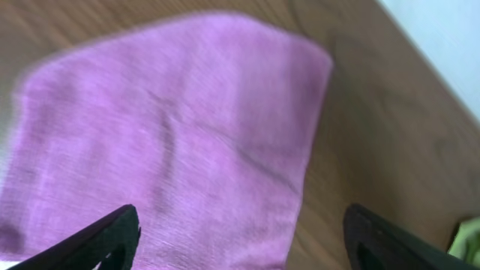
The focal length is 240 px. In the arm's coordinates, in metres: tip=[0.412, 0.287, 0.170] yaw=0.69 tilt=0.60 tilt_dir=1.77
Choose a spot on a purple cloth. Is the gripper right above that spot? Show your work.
Purple cloth: at (169, 113)
Spot straight below the gripper: (188, 179)
Offset right in the picture ≈ -0.023 m
Offset up in the picture ≈ 0.071 m
Picture right, in the arm's axes = (cos(yaw), sin(yaw)) = (cos(0.69), sin(0.69)) = (0.771, 0.637)
Picture up, in the arm's axes = (-sin(yaw), cos(yaw)) = (-0.637, 0.771)
Move = offset right × picture right + offset up × picture up = -0.023 × (0.771, 0.637) + 0.071 × (-0.637, 0.771) = (-0.063, 0.040) m
New position = tip + move = (0.412, 0.287) + (-0.063, 0.040) = (0.349, 0.327) m
Distance to move = √((-0.063)² + 0.040²) = 0.075 m
Lined up (within 0.02 m)? 0.075 ≥ 0.02, so no
